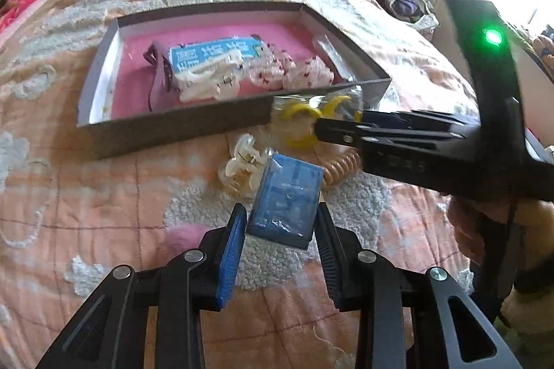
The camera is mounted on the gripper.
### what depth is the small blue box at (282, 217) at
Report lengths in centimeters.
11.1cm

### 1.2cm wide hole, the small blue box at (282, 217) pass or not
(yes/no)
no

